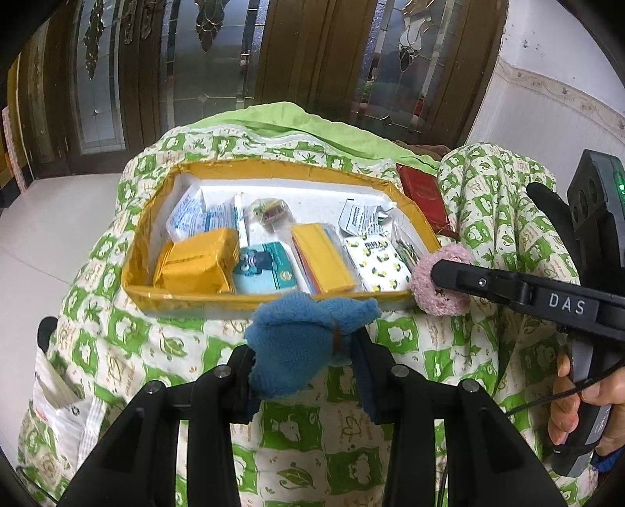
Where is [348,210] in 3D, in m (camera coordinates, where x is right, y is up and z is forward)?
(0.047, 0.065, 0.294)

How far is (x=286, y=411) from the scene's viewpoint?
147 mm

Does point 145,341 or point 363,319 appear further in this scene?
point 145,341

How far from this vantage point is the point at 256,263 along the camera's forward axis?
197mm

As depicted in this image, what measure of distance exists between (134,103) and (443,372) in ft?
4.978

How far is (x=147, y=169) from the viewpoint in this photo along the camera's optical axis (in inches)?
11.95

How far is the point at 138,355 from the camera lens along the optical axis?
0.139 m

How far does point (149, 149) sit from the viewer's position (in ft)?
1.005

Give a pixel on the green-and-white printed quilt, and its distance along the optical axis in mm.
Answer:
[116,335], 143 mm

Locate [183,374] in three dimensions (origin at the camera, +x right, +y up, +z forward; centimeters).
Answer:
(-9.3, -8.2, 14.3)

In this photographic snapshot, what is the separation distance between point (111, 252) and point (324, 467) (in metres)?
0.280

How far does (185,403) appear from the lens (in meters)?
0.063

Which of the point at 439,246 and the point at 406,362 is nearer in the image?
the point at 406,362

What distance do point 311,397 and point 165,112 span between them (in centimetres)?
132.0

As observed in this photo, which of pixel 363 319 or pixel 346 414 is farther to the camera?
pixel 346 414

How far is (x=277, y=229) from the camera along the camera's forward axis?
0.257 metres

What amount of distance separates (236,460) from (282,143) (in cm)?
40.7

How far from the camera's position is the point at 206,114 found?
35.25 inches
